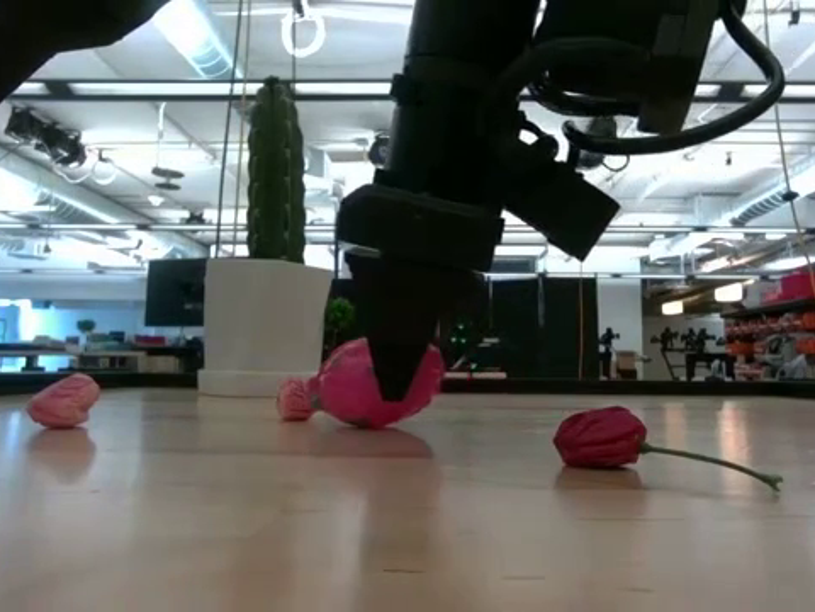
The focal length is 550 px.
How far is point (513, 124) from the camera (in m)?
0.250
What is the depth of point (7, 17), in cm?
31.6
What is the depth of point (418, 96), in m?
0.244
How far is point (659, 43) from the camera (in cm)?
21.3
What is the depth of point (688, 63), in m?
0.214
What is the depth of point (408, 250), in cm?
18.7
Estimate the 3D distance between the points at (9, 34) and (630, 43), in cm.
35.1
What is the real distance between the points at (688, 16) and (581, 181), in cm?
7.2
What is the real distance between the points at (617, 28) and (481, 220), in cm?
10.2
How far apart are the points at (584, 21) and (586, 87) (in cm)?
2.9
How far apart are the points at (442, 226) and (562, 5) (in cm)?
11.1
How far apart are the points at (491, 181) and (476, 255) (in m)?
0.070
